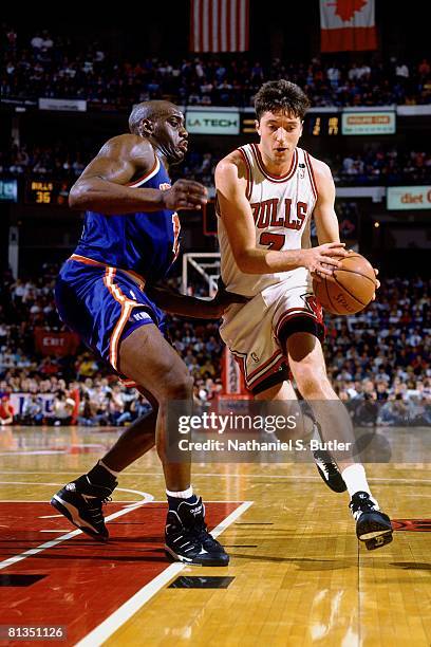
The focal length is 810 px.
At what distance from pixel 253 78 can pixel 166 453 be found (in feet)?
93.2

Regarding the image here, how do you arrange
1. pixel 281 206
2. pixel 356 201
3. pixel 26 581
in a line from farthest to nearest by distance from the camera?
pixel 356 201, pixel 281 206, pixel 26 581

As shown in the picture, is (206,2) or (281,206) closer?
(281,206)

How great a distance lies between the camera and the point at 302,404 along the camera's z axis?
17.5 feet

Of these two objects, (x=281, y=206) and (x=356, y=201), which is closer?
(x=281, y=206)

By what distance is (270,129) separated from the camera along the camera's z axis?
14.3 feet

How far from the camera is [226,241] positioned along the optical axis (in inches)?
182

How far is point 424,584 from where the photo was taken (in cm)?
317

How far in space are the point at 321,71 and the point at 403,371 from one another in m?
14.5

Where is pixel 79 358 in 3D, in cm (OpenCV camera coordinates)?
(-380, 99, 2258)

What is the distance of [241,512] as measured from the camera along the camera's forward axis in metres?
5.44

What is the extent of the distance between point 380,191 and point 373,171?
1026 millimetres

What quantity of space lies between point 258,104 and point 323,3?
20.7 m

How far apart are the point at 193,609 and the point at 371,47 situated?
2245cm

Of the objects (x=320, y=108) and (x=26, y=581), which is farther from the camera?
(x=320, y=108)

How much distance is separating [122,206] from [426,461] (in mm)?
7814

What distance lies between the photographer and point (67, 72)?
29.6 m

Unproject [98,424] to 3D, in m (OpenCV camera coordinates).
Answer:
(-2.70, 2.33, 18.64)

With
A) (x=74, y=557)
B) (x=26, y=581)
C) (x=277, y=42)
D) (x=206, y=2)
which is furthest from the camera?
(x=277, y=42)

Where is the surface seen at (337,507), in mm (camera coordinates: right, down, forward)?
(857, 1295, 5668)

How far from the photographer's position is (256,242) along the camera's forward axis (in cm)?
447

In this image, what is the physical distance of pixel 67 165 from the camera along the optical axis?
28172mm

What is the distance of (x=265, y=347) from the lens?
4.56 metres
